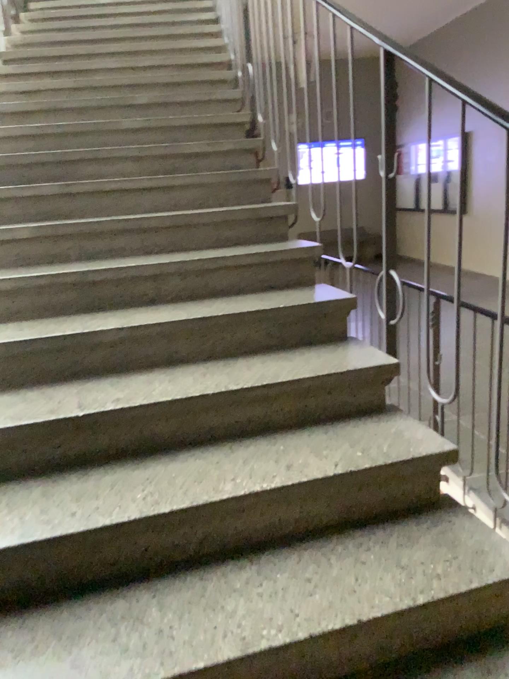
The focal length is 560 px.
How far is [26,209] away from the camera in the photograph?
250 centimetres

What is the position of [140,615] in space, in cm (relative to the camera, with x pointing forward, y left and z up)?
(119, 24, -60)

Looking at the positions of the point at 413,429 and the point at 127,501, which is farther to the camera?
the point at 413,429

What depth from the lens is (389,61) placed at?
1621 mm

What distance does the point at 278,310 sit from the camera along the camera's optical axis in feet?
6.34

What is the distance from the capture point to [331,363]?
176 centimetres

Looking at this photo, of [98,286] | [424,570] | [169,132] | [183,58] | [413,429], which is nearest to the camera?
[424,570]

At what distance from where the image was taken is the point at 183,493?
1.36 m

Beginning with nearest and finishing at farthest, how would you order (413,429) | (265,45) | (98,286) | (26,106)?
(413,429)
(98,286)
(265,45)
(26,106)

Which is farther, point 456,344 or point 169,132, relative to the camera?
point 169,132

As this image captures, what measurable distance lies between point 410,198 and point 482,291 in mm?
315

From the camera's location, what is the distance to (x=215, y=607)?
1.20 meters

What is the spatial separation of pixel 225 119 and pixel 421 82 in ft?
6.34

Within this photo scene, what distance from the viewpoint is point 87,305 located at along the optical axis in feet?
6.74

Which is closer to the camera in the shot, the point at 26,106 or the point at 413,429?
the point at 413,429

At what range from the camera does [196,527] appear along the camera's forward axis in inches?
53.2

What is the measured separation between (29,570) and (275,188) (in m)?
2.01

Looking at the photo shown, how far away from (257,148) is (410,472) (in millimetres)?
2028

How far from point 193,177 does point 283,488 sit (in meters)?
1.80

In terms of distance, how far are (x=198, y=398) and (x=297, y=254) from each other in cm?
86

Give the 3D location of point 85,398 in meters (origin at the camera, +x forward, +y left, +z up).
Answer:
(1.61, 0.48, -0.19)

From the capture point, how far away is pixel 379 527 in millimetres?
1459

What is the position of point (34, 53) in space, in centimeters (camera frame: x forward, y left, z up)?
(412, 161, 205)
